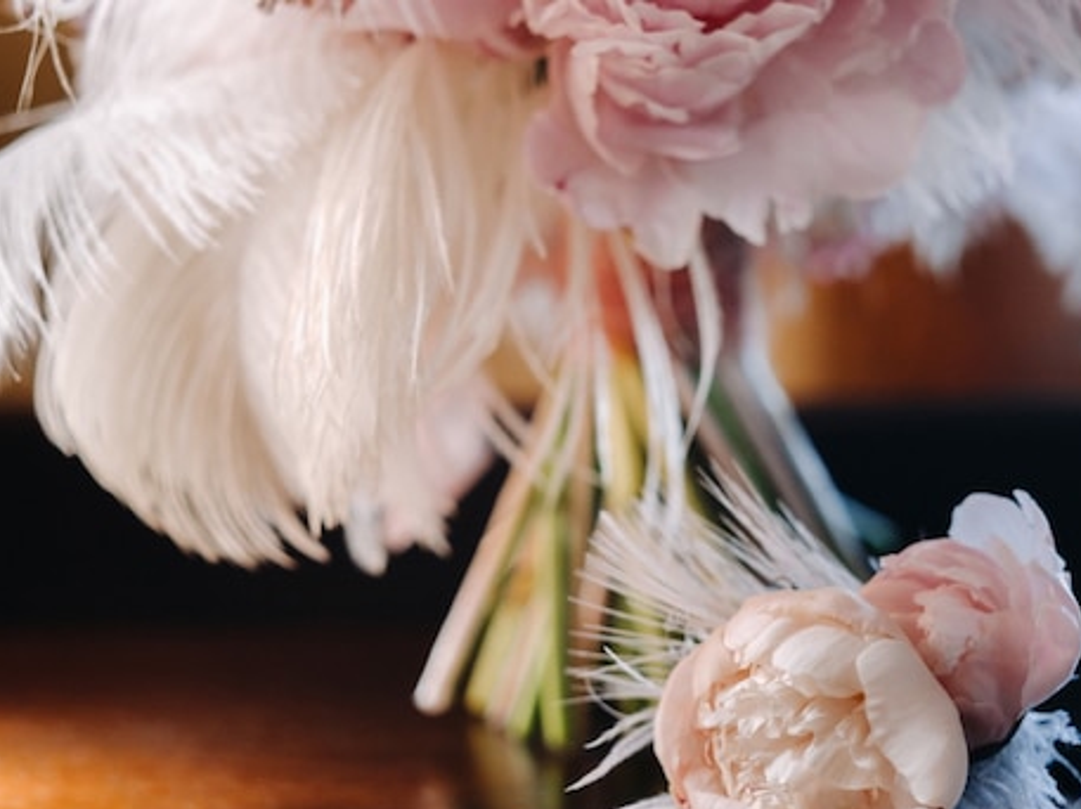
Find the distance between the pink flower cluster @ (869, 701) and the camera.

521 mm.

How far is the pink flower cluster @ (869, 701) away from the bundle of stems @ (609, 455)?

196 mm.

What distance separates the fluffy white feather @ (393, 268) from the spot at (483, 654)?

162 mm.

